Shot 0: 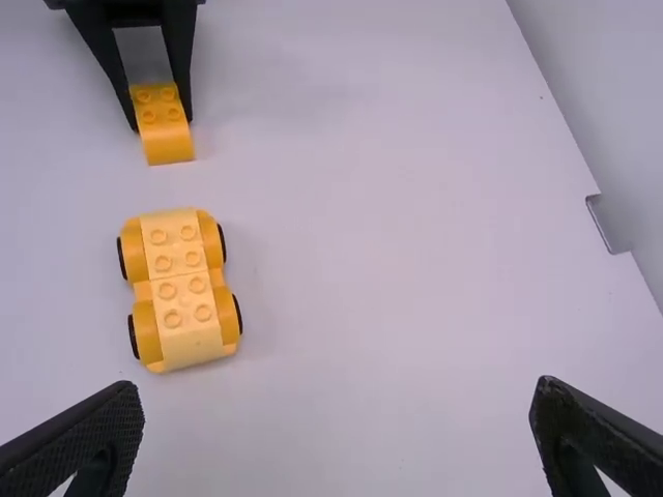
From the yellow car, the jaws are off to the right as seen in the photo.
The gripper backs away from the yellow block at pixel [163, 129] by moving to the right.
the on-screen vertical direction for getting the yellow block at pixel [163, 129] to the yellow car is down
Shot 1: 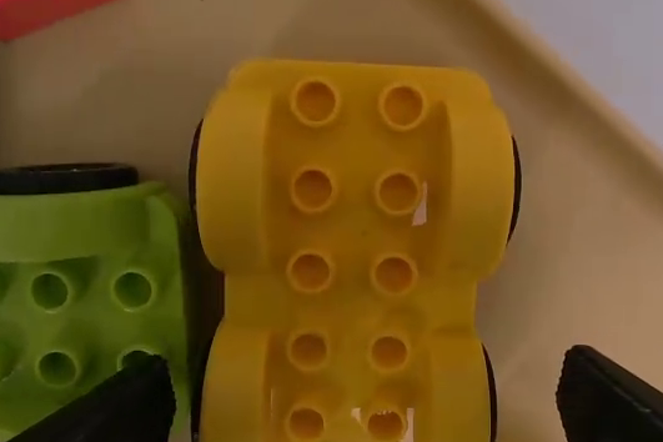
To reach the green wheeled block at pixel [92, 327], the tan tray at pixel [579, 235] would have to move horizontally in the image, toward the left.
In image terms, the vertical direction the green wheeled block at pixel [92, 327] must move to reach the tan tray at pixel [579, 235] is up.
